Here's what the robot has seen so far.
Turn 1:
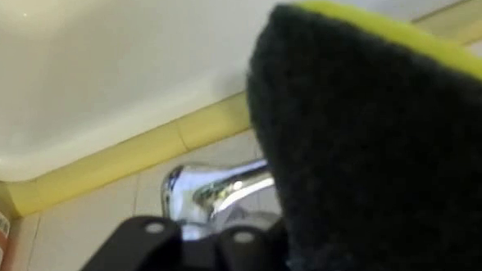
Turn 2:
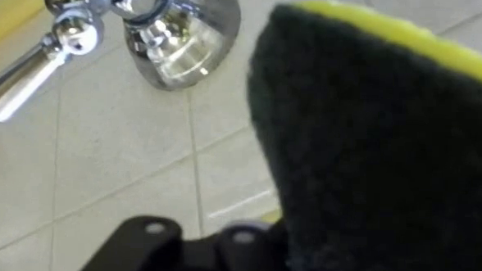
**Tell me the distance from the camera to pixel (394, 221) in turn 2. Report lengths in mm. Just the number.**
92

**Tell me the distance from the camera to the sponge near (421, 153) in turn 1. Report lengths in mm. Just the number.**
85

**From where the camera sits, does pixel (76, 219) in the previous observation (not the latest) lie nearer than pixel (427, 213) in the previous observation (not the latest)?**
no

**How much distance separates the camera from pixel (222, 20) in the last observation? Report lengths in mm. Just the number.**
335

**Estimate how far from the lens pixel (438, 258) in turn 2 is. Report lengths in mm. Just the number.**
91

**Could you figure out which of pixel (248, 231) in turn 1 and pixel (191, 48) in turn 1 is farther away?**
pixel (191, 48) in turn 1

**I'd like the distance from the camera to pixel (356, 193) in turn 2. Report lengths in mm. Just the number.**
93

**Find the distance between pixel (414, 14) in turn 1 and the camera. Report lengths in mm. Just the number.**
422

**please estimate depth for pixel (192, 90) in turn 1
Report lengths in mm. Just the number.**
457

